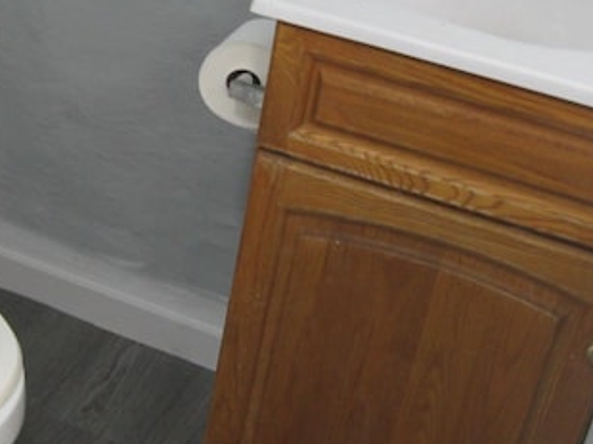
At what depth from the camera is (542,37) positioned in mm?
1689

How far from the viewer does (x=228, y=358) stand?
1.68 m

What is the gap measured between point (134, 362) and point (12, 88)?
0.51 metres

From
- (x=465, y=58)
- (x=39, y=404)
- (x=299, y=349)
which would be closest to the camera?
(x=465, y=58)

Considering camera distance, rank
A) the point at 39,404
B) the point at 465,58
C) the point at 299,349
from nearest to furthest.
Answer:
the point at 465,58 < the point at 299,349 < the point at 39,404

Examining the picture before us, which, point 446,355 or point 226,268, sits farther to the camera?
point 226,268

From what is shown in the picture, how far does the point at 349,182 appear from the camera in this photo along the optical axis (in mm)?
1507

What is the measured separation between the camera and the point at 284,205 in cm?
154

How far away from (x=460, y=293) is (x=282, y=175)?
0.25m

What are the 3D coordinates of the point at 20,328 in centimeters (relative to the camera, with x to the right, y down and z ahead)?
(-48, 19, 217)

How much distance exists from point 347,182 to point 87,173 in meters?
0.73

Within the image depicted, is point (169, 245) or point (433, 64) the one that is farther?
point (169, 245)

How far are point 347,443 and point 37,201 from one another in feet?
2.58

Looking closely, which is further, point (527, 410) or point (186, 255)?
point (186, 255)

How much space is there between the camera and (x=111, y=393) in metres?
2.07

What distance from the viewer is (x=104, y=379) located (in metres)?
2.09

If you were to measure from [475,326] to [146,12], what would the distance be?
75 centimetres

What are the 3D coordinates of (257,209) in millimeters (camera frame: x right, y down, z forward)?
(-49, -15, 1557)

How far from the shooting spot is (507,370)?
1.56 metres

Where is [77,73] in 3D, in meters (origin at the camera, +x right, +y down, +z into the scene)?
(-0.36, -0.24, 2.03)

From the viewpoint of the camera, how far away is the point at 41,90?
2068 millimetres

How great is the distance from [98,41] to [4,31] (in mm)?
175

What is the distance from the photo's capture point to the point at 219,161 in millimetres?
2011
